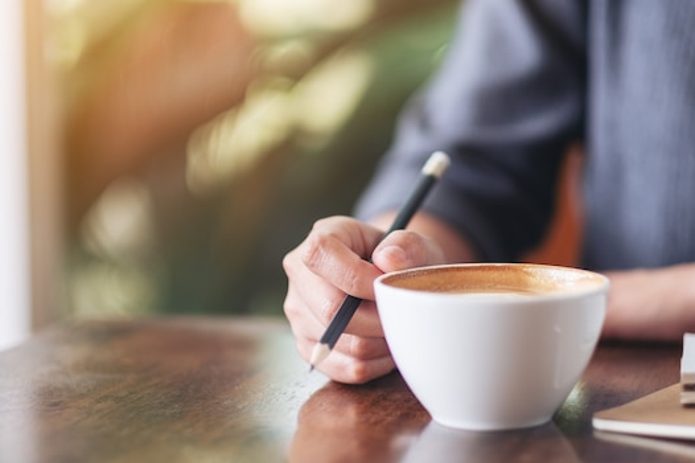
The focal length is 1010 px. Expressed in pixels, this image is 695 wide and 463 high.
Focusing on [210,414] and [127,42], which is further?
[127,42]

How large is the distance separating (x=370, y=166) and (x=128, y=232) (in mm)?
579

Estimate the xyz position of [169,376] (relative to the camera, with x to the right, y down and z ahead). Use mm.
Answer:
(-142, 116, 813)

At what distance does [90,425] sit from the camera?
0.67 metres

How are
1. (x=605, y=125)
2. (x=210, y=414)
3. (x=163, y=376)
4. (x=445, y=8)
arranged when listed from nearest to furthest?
1. (x=210, y=414)
2. (x=163, y=376)
3. (x=605, y=125)
4. (x=445, y=8)

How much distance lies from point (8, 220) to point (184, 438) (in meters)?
1.76

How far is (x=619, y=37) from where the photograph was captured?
131 cm

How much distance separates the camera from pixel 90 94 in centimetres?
233

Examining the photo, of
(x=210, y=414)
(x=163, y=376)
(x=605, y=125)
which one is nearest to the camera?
(x=210, y=414)

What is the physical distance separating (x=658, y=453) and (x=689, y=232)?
0.73m

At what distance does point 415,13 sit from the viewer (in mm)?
2212

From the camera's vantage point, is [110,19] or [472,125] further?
[110,19]

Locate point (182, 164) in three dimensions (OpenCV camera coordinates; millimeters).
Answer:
(-371, -151, 2292)

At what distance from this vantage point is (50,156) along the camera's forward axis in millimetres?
2319

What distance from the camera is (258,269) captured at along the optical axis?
2.32 meters

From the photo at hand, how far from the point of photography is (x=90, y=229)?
2.36 meters

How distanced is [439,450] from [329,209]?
1.69 m

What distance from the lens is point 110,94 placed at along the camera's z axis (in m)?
2.32

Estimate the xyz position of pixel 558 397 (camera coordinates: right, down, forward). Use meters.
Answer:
(0.13, 0.11, 0.64)

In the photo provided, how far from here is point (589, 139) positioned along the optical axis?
1.41 metres

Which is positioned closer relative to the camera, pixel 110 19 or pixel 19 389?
pixel 19 389

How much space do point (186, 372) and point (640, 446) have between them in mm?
380

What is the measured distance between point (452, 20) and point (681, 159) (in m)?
1.05
